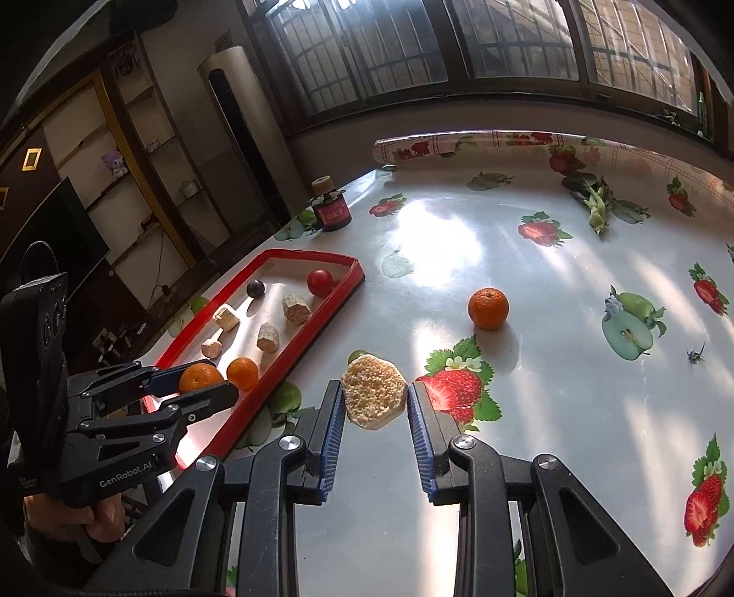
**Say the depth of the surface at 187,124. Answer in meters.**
Somewhere near 1.305 m.

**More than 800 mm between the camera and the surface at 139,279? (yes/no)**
Yes

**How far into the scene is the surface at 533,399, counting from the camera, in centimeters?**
Approximately 18.3 cm.

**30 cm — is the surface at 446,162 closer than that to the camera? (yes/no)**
No

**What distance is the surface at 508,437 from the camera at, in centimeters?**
Maybe 17.1 cm.

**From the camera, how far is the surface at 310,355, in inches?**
I'd estimate 11.2 in.

